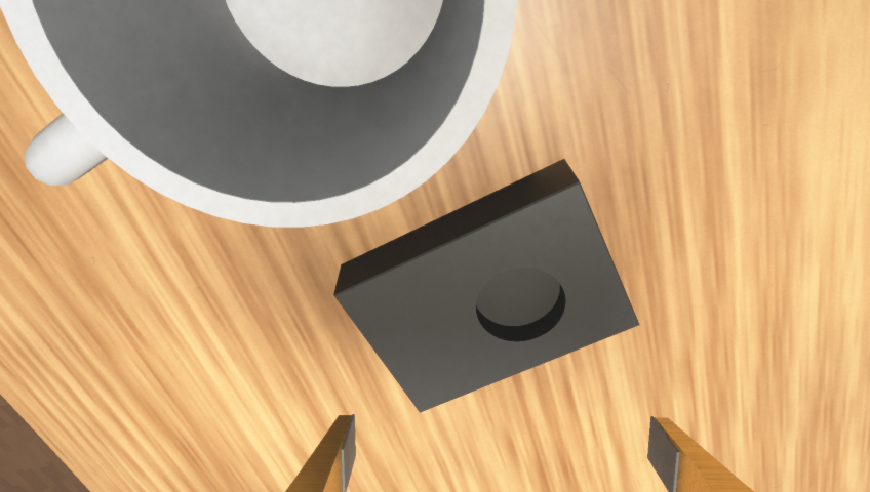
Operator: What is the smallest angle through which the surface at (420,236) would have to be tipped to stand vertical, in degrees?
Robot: 0 deg
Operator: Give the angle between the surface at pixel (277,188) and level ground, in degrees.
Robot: 89 deg
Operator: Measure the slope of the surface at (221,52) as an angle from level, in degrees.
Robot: 88 deg
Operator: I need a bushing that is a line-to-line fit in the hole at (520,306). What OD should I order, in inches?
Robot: 1.1 in
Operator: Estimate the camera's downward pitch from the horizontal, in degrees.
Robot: 61 deg
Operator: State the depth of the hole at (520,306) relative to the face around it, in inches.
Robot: 0.3 in
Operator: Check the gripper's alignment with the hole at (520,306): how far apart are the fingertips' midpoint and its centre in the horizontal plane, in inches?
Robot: 0.8 in
